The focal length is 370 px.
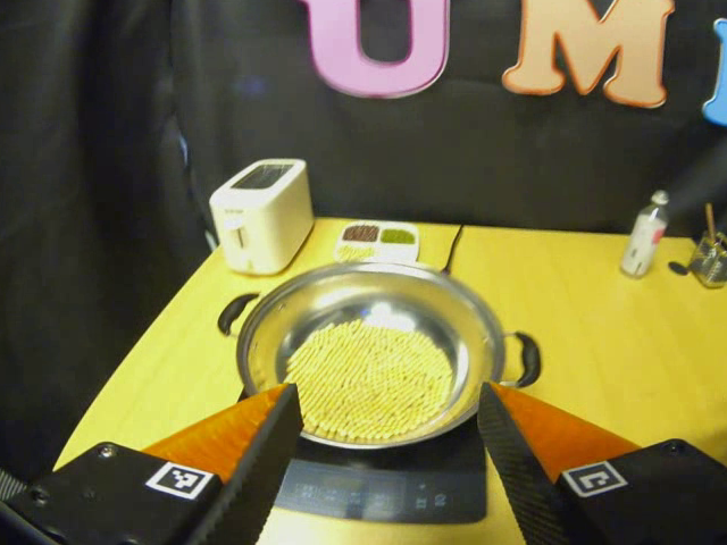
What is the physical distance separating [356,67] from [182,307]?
0.57 m

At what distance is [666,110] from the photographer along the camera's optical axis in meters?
0.46

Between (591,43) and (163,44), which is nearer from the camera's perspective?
(591,43)

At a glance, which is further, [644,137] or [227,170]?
[227,170]

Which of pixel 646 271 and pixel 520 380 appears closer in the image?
pixel 520 380

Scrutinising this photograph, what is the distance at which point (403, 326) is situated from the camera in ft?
1.50

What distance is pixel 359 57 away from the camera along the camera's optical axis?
0.54 m

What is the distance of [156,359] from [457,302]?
441 millimetres

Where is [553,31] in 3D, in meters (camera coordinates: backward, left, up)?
(-0.422, -0.320, 0.458)

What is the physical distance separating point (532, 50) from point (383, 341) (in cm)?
58.4

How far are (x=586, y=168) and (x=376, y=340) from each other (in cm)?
56.7

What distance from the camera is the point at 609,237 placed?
0.69 meters

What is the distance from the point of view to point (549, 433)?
0.315 feet

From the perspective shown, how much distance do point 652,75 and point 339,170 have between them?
2.268ft

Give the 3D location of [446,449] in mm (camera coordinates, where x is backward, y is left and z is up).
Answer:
(-316, -78, -202)

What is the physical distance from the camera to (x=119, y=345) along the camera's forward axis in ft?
2.39

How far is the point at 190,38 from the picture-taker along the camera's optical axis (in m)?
0.55

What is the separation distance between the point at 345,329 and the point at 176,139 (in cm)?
65.2

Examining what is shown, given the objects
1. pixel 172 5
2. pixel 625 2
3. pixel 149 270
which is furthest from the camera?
pixel 149 270

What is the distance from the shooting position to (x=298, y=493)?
28.2 centimetres

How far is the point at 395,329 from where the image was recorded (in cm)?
45.5

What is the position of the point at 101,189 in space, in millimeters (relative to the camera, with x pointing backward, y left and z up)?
(-591, 547, 175)

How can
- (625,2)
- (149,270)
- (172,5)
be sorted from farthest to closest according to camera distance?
(149,270)
(172,5)
(625,2)
